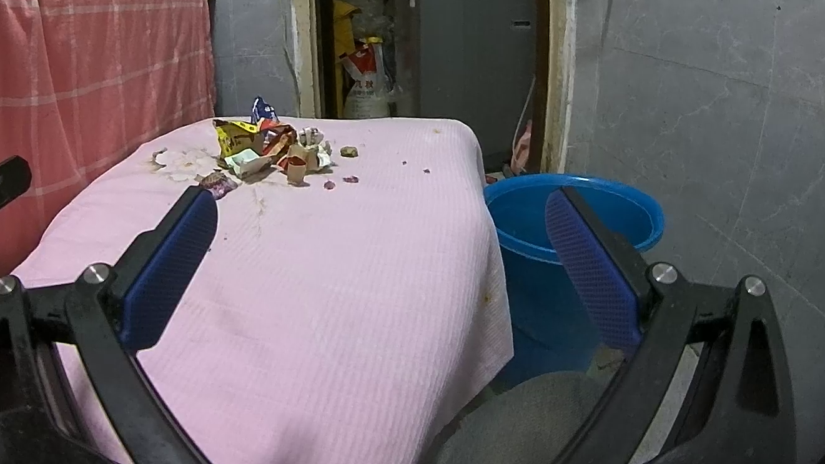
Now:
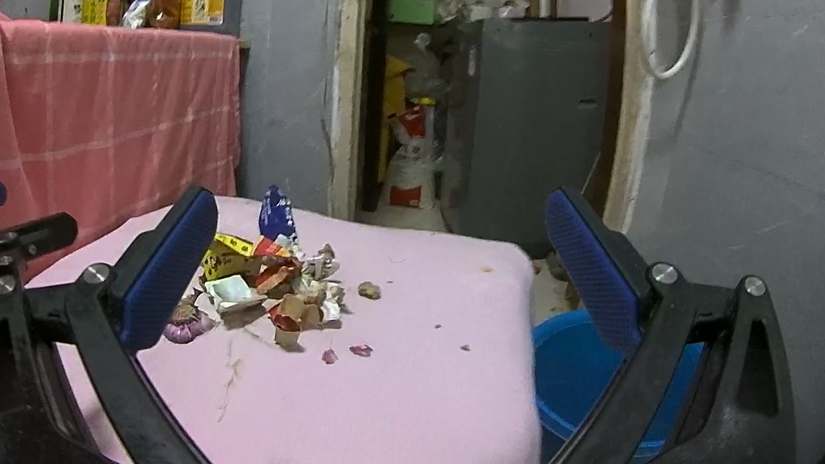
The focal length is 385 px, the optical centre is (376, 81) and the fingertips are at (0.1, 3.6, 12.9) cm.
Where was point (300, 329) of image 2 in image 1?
[305, 166]
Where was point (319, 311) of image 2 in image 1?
[316, 159]
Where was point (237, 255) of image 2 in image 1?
[246, 135]
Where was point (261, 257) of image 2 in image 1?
[265, 132]
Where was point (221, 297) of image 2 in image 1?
[239, 164]
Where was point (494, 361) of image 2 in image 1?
[449, 176]
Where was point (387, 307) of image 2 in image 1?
[364, 158]
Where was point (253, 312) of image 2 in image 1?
[266, 171]
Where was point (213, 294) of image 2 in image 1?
[233, 165]
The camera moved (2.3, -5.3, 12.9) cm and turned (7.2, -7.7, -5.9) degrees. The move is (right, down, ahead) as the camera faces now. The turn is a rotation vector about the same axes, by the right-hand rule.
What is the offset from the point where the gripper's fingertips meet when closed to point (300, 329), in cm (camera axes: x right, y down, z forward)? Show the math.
Match in image 1: (305, 166)
Lens distortion: too large to triangulate
Depth ~ 22.6 cm
Right of the camera ~ -5.4 cm
Down from the camera ~ 17.5 cm
From the fingertips = (right, down, depth) - fingertips = (-5.4, 17.5, 22.6) - (0.1, 3.6, 12.9) = (-5.5, 13.9, 9.7) cm
Would the fingertips close on that exact spot? no
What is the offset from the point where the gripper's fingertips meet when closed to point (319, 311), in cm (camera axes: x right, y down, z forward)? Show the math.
Match in image 1: (316, 159)
Lens distortion: too large to triangulate
Depth ~ 25.3 cm
Right of the camera ~ -4.4 cm
Down from the camera ~ 17.6 cm
From the fingertips = (right, down, depth) - fingertips = (-4.4, 17.6, 25.3) - (0.1, 3.6, 12.9) = (-4.5, 14.0, 12.4) cm
Would the fingertips close on that exact spot? no
